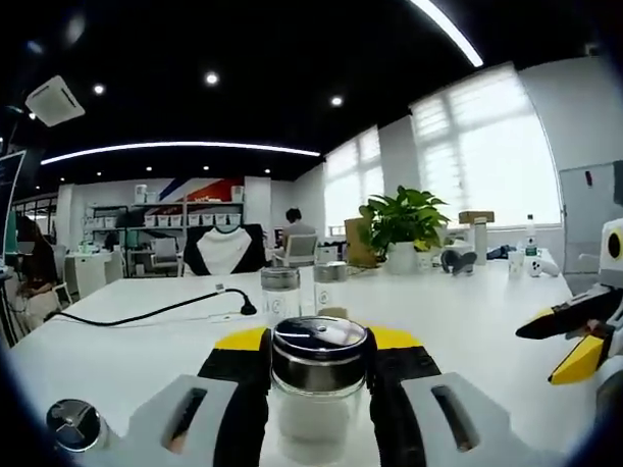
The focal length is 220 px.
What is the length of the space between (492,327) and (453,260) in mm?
516

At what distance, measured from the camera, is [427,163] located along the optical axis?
228.8 centimetres

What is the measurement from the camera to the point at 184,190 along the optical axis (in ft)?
14.918

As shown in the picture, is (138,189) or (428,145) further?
(138,189)

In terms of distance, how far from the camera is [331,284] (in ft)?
1.007

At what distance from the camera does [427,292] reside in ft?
1.704

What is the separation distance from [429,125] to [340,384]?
294.1 cm

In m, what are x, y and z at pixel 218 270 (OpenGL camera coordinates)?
(-0.485, -0.192, -1.032)

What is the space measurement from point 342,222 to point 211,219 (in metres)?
2.934

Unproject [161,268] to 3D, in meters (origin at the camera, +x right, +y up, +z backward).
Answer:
(-3.072, -0.707, -3.557)

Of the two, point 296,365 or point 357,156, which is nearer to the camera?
point 296,365

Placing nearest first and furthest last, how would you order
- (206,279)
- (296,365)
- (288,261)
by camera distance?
(296,365), (206,279), (288,261)

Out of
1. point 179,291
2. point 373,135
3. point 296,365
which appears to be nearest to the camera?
point 296,365

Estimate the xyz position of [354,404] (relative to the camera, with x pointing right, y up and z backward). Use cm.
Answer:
(2.1, -9.0, -8.4)

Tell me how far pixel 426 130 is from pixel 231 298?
2.812 metres

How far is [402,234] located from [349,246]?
33.1 cm

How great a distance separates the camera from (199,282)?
75.6 centimetres

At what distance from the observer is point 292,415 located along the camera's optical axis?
0.081m

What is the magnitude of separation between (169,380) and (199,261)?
968 mm

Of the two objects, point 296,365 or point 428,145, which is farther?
point 428,145

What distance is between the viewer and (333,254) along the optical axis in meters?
3.135

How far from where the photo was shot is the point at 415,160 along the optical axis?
2.417 m

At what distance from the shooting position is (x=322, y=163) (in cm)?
451.8
